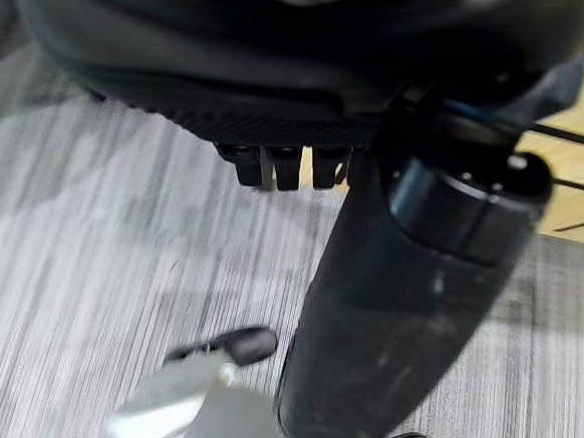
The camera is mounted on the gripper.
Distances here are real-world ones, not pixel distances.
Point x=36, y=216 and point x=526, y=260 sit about 104.0 cm from each other.
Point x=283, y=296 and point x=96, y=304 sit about 34.2 cm from each other.
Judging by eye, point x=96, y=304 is 58.2 cm from the camera.
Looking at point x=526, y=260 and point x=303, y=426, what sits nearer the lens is point x=303, y=426.
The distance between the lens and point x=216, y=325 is 58.6 cm.
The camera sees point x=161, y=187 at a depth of 64.2 cm.
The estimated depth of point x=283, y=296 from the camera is 60.8 cm.
